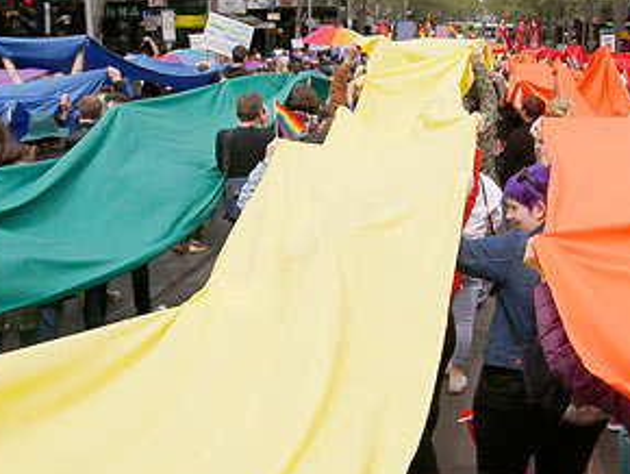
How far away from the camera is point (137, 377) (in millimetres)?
2724

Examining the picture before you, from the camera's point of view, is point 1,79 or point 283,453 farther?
point 1,79

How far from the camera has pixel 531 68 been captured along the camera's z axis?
48.6ft

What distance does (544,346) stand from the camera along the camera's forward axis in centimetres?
293

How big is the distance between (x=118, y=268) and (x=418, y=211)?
1.68 metres

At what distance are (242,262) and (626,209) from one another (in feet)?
5.75

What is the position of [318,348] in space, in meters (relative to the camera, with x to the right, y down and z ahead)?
(0.01, 0.39, 2.89)

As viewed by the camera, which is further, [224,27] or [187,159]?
[224,27]

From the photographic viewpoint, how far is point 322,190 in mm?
4383

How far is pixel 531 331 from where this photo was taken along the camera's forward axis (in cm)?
357

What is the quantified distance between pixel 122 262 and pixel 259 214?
3.00 feet

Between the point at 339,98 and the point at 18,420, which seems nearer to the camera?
the point at 18,420

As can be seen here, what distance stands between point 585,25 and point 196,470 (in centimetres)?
5170

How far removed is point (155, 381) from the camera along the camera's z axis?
2723mm

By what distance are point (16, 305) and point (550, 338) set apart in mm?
2342

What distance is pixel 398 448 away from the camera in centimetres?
258

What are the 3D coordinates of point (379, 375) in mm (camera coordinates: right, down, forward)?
(225, 480, 2866)

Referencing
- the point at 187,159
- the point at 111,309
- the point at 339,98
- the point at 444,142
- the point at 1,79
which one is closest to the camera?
the point at 444,142

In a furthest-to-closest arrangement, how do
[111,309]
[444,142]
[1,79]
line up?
[1,79] > [111,309] > [444,142]

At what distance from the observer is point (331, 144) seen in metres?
5.43

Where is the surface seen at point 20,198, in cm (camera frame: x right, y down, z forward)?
(-174, -23, 475)

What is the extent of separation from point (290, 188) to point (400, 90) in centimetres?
428

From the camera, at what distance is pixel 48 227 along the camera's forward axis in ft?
15.4
